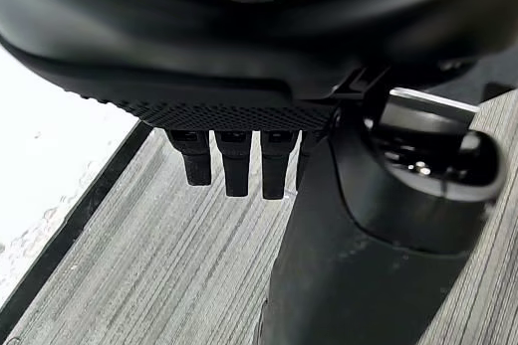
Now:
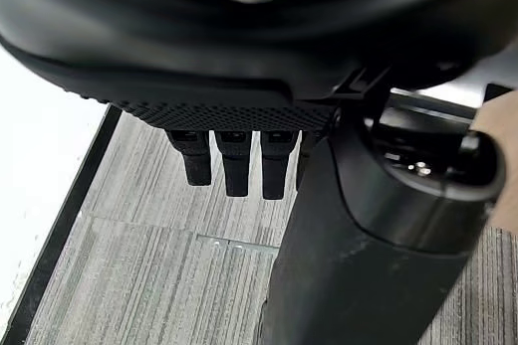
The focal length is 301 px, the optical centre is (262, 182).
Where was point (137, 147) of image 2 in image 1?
hidden
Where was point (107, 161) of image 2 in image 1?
hidden
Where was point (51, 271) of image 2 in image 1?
[114, 181]
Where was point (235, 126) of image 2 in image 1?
on the gripper
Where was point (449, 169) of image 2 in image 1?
on the gripper
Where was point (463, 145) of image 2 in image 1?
on the gripper
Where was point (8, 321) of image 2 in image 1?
[66, 216]
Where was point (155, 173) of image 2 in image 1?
hidden
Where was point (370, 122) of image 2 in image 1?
on the gripper
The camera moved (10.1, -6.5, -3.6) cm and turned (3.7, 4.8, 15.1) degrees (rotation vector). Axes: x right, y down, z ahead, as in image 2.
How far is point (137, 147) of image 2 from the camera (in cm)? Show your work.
Match in image 1: hidden, so can't triangulate
Estimated depth ~ 74.7 cm
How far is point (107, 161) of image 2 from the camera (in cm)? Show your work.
Match in image 1: hidden, so can't triangulate
Estimated depth ~ 74.8 cm
